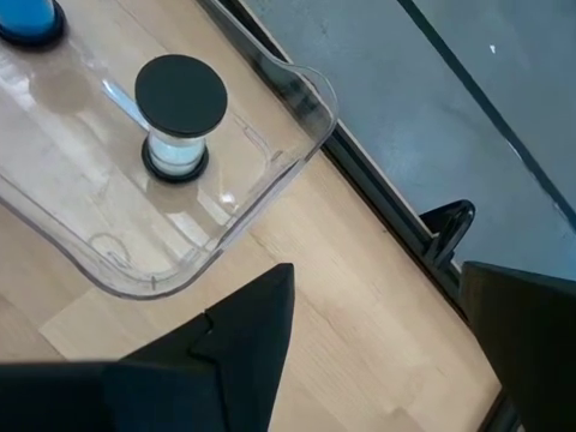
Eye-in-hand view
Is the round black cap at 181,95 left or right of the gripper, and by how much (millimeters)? left by 100 millimeters
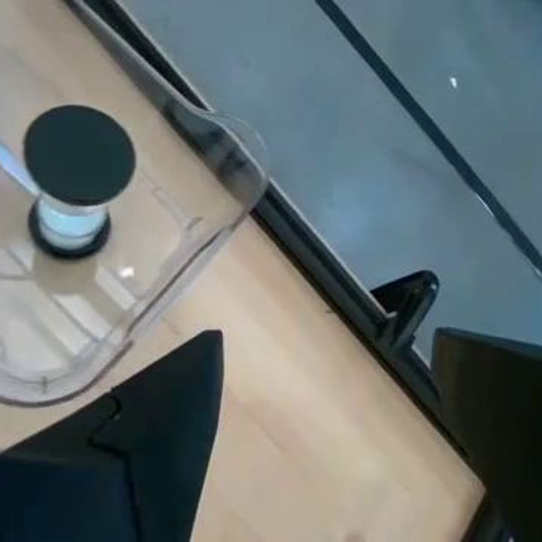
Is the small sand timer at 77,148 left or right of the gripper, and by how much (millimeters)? left by 105 millimeters
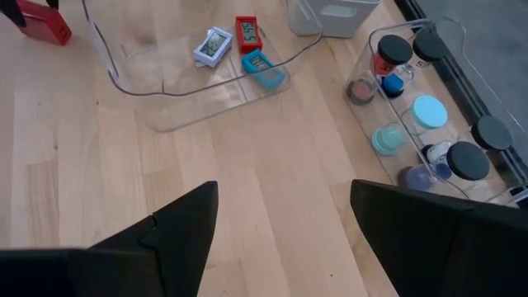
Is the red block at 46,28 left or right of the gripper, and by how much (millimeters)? left by 305 millimeters
